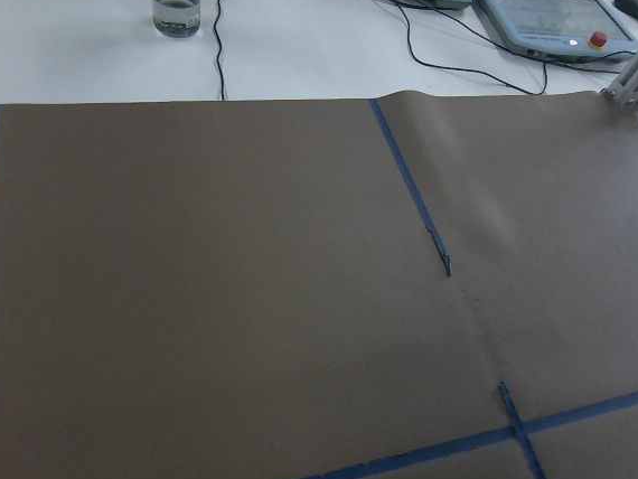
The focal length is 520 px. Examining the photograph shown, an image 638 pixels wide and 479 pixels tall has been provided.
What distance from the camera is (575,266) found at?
528mm

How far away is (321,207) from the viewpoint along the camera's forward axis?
1.660ft

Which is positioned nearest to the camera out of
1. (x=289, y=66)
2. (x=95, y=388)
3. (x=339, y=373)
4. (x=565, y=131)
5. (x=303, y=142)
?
(x=95, y=388)

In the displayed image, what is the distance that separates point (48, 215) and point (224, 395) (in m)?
0.22

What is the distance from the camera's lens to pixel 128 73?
2.277ft

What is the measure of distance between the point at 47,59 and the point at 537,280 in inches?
25.62

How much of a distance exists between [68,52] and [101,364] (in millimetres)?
496

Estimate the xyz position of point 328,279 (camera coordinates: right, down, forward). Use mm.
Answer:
(8, 35, 459)

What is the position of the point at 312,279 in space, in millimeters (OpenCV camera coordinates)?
(-5, 35, 456)

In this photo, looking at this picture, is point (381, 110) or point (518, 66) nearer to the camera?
point (381, 110)

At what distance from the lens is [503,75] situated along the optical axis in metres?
0.88

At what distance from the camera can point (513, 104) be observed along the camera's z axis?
0.67 metres

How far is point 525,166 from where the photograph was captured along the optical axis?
604 millimetres

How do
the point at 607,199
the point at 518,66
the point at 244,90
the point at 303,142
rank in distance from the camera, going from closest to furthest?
the point at 303,142 → the point at 607,199 → the point at 244,90 → the point at 518,66

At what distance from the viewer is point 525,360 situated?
451 mm

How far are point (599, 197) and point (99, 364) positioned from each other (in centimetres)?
55.0

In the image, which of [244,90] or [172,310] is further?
[244,90]

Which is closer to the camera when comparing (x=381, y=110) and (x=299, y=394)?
(x=299, y=394)

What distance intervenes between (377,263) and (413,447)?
0.534 ft

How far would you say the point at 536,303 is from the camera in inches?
19.26

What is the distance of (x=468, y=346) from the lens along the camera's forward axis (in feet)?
1.47

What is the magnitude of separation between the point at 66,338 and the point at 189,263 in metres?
0.11

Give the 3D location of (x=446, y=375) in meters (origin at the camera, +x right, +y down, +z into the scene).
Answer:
(0.105, 0.112, 0.427)
